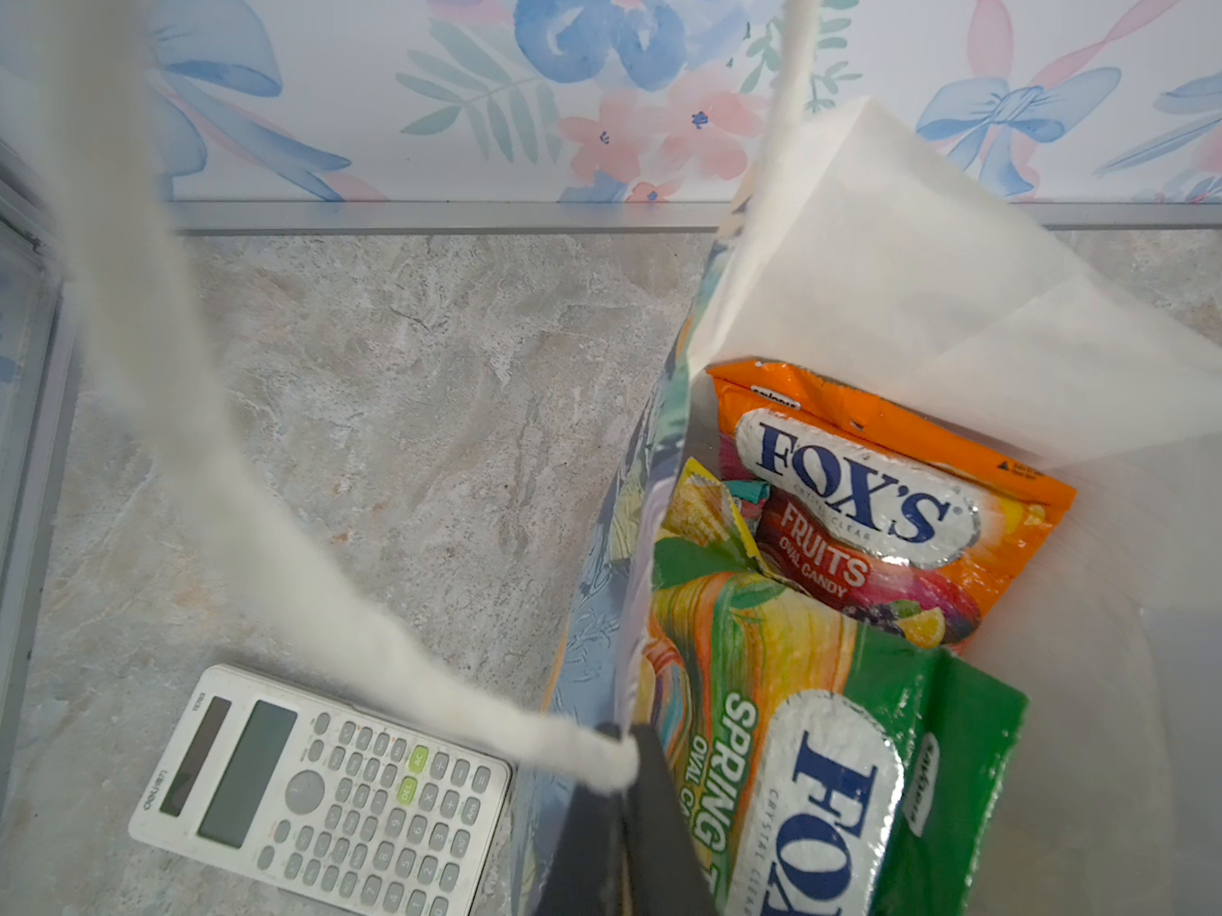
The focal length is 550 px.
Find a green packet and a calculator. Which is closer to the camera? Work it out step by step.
Green packet: pixel (837, 739), depth ≈ 14.9 cm
Calculator: pixel (306, 794), depth ≈ 27.6 cm
Comparison: 14.9 < 27.6
Closer to the camera: green packet
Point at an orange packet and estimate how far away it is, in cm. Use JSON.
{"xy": [903, 523], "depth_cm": 19.9}
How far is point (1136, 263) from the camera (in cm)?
48.3
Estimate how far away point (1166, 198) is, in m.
0.520
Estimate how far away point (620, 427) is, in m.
0.372
